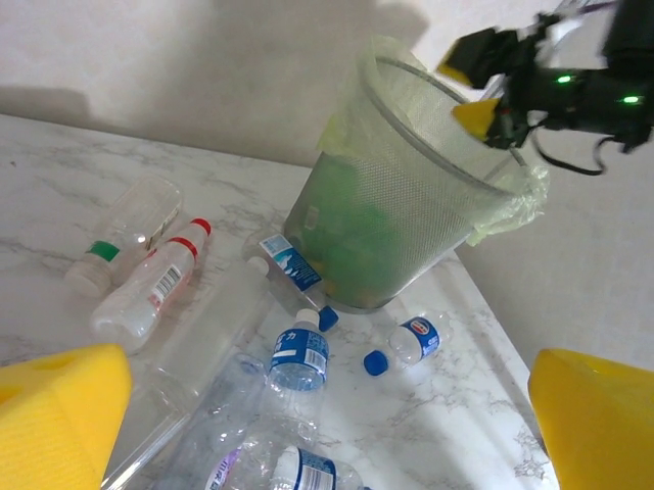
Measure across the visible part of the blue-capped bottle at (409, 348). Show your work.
Physical size ≈ 5.6 cm
Edges: (398, 325), (416, 363)
Apparent size = sqrt((416 - 398)^2 + (363 - 325)^2) = 42 px
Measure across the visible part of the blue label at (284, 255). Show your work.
Physical size ≈ 8.8 cm
Edges: (269, 237), (311, 285)
Apparent size = sqrt((311 - 269)^2 + (285 - 237)^2) = 64 px
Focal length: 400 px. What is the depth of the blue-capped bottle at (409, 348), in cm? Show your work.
Distance = focal length * physical size / apparent size = 400 * 5.6 / 42 = 53.3 cm
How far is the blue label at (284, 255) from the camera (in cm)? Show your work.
Distance = focal length * physical size / apparent size = 400 * 8.8 / 64 = 55.0 cm
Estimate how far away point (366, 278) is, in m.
0.535
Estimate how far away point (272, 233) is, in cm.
55.3
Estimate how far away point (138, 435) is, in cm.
32.2
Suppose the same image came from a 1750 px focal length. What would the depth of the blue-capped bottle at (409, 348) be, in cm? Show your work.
Distance = focal length * physical size / apparent size = 1750 * 5.6 / 42 = 233.3 cm
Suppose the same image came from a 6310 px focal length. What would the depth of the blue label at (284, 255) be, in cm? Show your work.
Distance = focal length * physical size / apparent size = 6310 * 8.8 / 64 = 867.6 cm
